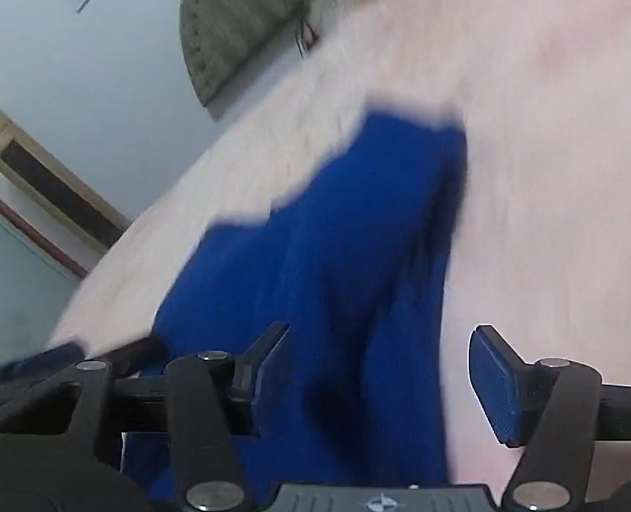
Which would the camera see as farther away: the point at x=447, y=309 or the point at x=140, y=250?
Answer: The point at x=140, y=250
Say whether the point at x=245, y=100 is located less than 2000 mm from the camera that shot this. Write 1 for yes and 0 for no.
Answer: 1
How far does the point at x=312, y=147 lie from the point of view of this shot?
Answer: 454 mm
